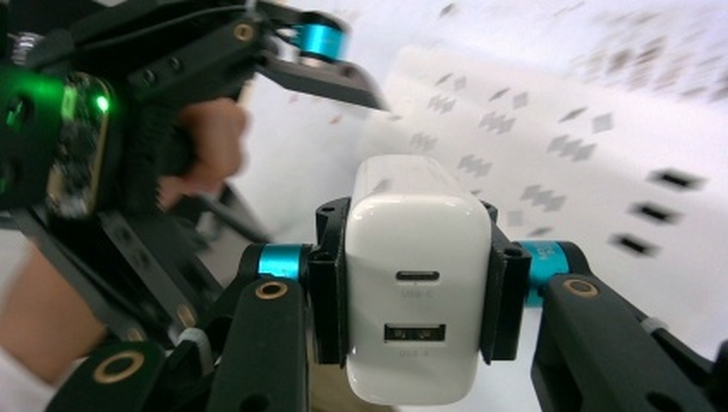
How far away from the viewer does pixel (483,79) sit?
It's 20.5 centimetres away.
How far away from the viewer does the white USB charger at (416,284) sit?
It's 8.0 centimetres away.
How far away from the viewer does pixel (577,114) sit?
It's 16.5 centimetres away.
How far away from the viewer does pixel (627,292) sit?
It's 13.9 centimetres away.
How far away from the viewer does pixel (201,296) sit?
It's 13.3 centimetres away.
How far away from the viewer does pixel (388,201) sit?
It's 7.6 centimetres away.
